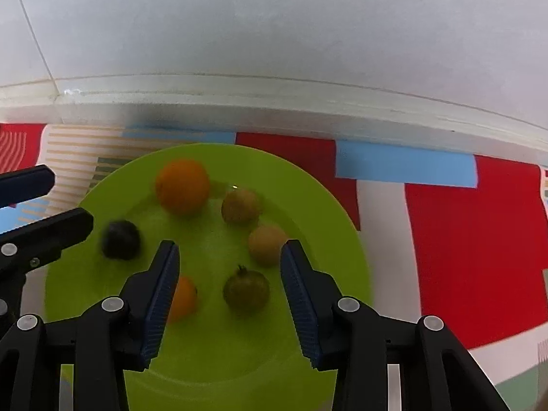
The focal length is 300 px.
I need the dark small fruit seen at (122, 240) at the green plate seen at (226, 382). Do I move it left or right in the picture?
right
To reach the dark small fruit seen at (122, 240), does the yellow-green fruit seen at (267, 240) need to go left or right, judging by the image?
left
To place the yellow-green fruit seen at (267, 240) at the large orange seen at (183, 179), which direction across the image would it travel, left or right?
left
